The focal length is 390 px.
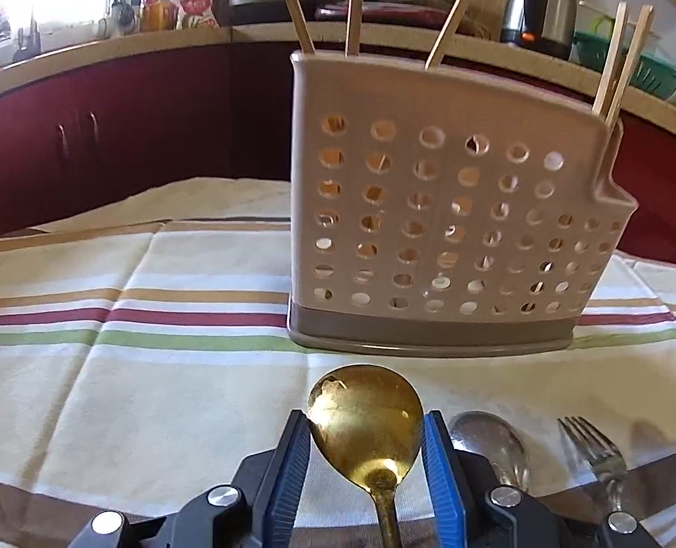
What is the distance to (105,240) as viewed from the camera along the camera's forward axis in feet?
0.960

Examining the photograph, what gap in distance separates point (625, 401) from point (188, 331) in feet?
0.867

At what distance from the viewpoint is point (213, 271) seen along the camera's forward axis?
261mm

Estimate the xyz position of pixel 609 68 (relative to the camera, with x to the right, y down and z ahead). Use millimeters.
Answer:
(162, -135, 176)

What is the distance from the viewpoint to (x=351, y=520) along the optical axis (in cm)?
13.0

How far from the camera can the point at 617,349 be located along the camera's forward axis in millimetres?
221

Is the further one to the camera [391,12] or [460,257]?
[391,12]

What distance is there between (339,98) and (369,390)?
0.105 meters

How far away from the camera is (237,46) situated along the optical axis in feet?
2.444

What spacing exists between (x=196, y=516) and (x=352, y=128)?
0.136m

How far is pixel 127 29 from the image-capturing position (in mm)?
865

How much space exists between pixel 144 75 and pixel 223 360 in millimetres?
664

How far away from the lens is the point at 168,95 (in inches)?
26.58

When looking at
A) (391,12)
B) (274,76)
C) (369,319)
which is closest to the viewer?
(369,319)

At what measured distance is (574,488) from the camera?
0.451 feet

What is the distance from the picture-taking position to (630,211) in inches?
6.50

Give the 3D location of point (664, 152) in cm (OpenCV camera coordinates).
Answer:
(48.1, -20.6, 42.1)

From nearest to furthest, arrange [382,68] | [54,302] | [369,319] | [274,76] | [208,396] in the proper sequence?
1. [382,68]
2. [208,396]
3. [369,319]
4. [54,302]
5. [274,76]

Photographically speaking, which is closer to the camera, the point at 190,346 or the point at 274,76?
the point at 190,346

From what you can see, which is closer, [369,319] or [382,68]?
[382,68]

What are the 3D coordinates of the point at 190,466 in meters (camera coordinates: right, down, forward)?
(-0.064, 0.079, 0.144)

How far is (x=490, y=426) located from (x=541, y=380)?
60 mm

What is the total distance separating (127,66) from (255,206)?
1.569 ft
